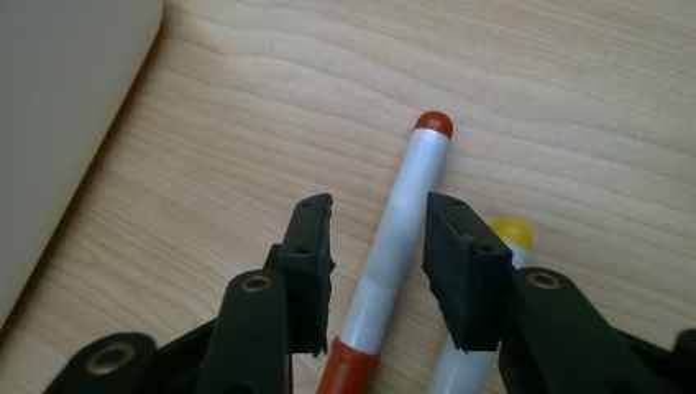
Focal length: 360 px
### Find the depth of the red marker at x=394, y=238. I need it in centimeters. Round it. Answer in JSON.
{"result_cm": 13}

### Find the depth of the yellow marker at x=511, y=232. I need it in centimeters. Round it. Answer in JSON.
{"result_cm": 12}

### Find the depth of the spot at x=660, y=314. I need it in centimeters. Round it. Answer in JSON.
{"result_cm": 12}

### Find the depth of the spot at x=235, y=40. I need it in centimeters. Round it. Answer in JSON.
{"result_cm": 16}

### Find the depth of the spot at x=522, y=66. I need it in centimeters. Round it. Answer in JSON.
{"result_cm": 14}

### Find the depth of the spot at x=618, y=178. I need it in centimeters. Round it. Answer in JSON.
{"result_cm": 13}

